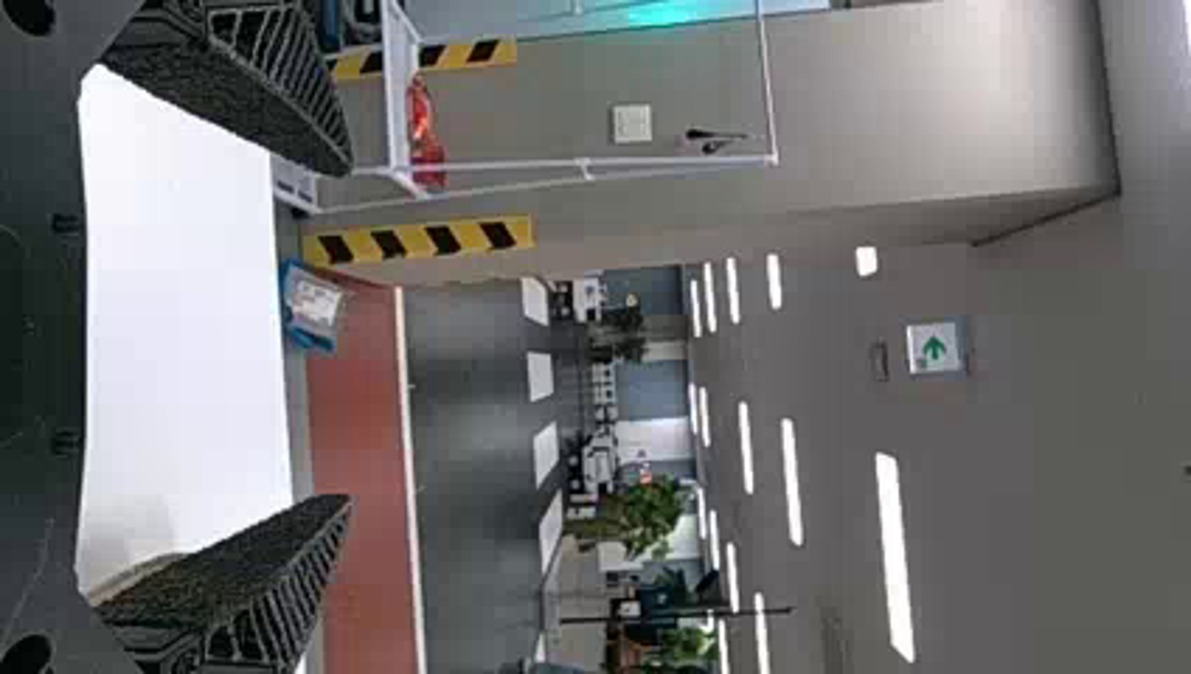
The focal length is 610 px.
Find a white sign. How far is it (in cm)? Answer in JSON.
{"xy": [936, 355], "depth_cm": 284.1}
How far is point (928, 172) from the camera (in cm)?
196.0
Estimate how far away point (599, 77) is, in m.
2.055
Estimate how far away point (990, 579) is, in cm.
284.2
